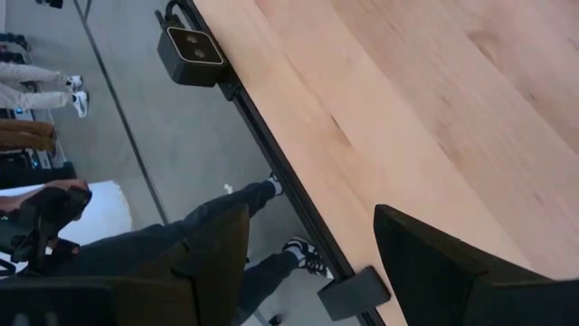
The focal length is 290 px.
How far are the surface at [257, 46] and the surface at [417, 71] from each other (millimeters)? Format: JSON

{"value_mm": 141}

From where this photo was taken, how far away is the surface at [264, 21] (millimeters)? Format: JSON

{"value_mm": 250}

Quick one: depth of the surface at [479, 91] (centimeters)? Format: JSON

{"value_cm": 16.0}

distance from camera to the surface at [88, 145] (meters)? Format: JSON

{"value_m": 2.873}

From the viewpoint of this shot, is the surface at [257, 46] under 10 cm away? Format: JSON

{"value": false}

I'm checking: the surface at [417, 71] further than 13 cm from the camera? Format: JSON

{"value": true}

